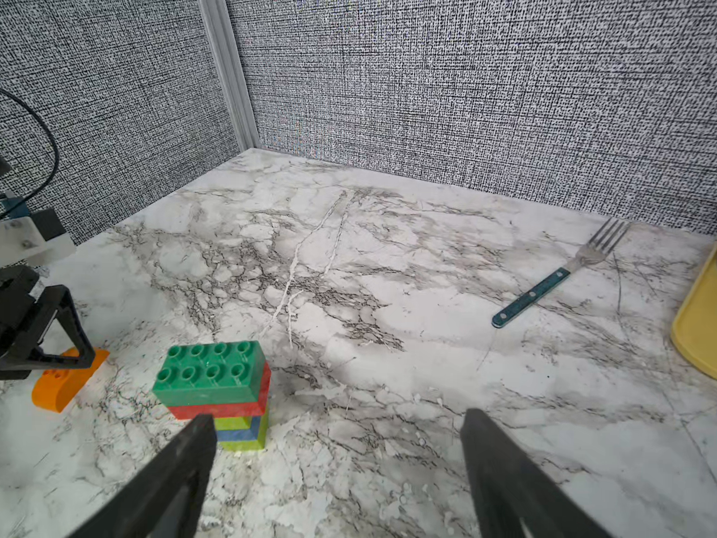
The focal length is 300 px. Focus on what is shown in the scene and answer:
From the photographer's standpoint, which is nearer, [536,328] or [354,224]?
[536,328]

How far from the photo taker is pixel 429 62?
468 mm

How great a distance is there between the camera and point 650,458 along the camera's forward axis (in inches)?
9.32

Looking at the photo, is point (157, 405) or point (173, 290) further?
point (173, 290)

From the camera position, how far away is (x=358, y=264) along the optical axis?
0.41m

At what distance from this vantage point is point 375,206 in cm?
50.2

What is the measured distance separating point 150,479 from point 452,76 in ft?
1.77

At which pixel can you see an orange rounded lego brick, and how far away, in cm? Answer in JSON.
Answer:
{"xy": [66, 379], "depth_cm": 27.8}

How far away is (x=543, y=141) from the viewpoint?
44.6 centimetres

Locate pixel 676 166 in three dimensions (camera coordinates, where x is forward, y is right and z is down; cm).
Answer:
(39.2, 38.4, -11.6)

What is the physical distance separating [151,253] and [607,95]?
26.07 inches

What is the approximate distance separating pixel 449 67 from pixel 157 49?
550mm

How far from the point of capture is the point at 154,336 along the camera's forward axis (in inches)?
13.25

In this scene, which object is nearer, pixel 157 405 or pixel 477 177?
pixel 157 405

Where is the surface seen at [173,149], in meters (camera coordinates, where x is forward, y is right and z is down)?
(0.619, -0.404, -0.243)

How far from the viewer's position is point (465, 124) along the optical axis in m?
0.49

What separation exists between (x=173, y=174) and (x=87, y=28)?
0.25 m

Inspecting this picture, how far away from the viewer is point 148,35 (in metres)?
0.53
